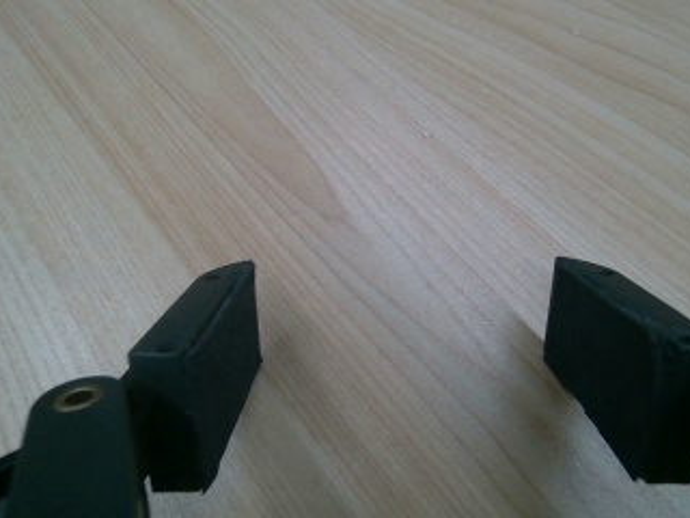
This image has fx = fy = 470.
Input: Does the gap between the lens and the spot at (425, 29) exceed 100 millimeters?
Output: Yes
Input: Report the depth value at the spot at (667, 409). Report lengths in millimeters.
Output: 63 millimeters
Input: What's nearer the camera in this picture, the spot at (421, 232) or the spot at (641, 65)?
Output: The spot at (421, 232)
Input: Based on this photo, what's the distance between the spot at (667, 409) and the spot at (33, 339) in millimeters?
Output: 126 millimeters
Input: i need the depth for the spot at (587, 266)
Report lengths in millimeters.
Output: 85 millimeters
